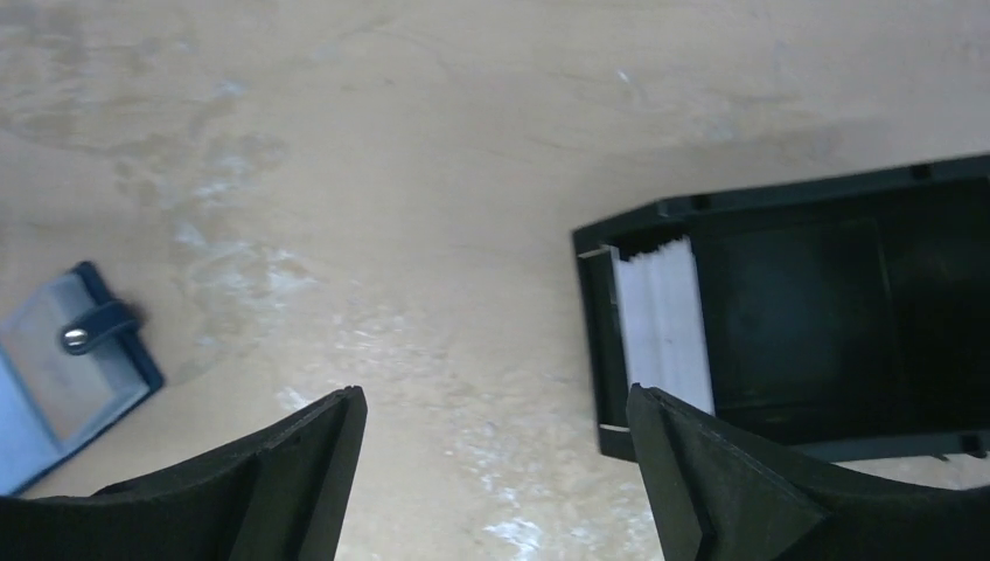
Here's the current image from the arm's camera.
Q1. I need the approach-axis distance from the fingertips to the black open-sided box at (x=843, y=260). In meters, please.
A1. 0.122 m

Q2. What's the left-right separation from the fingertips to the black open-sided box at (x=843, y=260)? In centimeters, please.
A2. right by 19.3 cm

